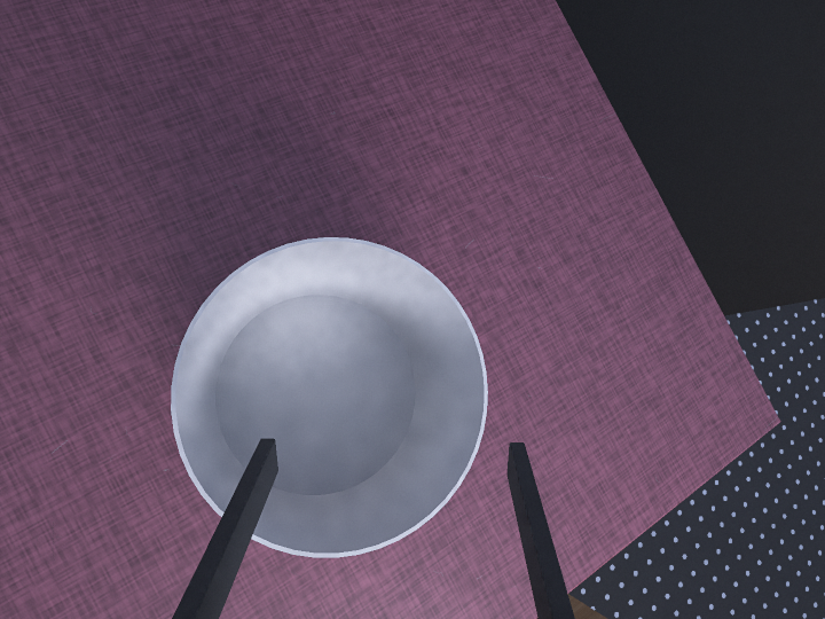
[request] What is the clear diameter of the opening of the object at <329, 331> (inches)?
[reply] 4.4 inches
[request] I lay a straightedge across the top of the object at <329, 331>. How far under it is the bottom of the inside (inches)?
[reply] 2.8 inches
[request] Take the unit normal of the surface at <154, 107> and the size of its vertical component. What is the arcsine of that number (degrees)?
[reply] 90 degrees
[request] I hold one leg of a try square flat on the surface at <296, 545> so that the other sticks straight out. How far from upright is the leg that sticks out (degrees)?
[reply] 86 degrees
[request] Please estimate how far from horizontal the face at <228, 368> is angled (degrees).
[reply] 0 degrees
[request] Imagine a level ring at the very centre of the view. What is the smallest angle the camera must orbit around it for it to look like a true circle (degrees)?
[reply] 18 degrees
